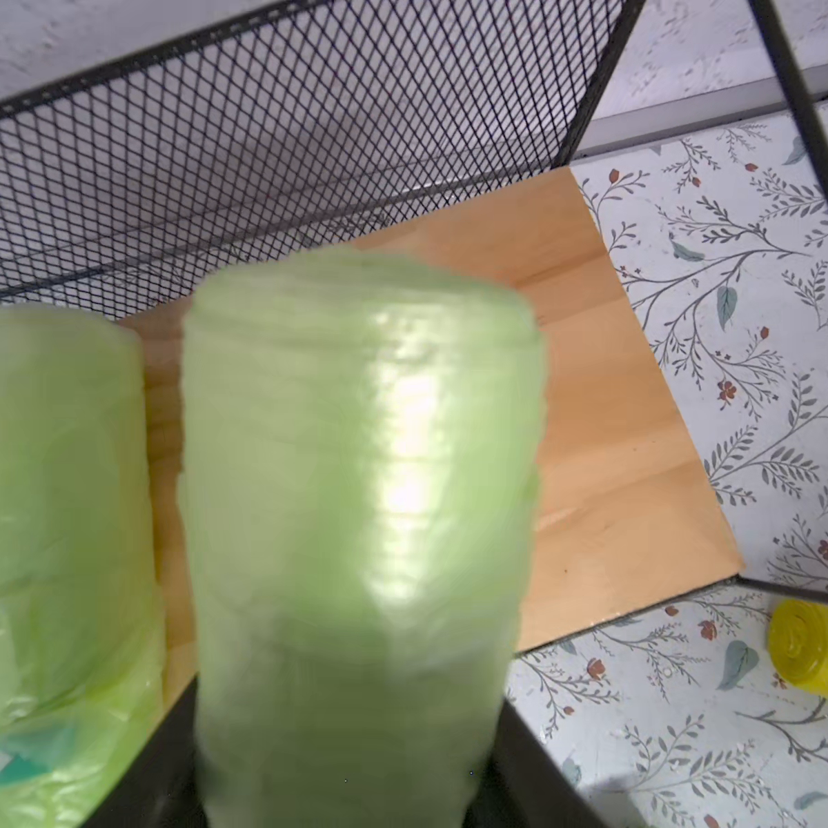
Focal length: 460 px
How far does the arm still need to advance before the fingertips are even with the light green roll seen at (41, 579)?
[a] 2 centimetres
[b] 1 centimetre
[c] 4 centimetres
[a]
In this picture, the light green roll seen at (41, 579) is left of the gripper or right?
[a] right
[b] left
[b]
